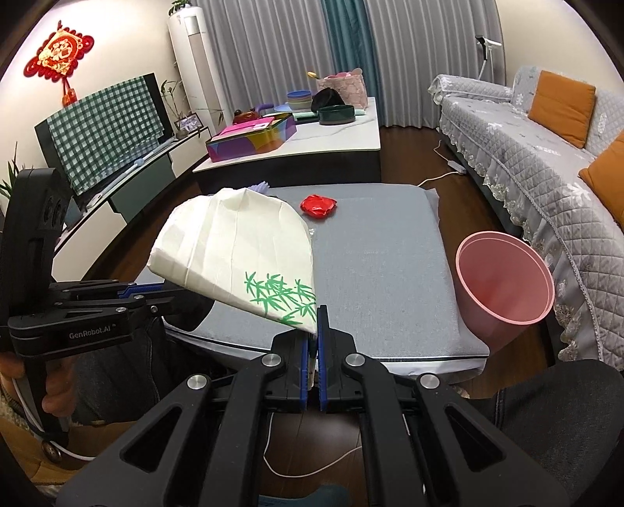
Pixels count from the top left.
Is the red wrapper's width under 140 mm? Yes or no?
Yes.

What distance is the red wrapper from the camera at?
It's about 517 mm away.

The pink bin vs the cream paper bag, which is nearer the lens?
It looks like the cream paper bag is nearer.

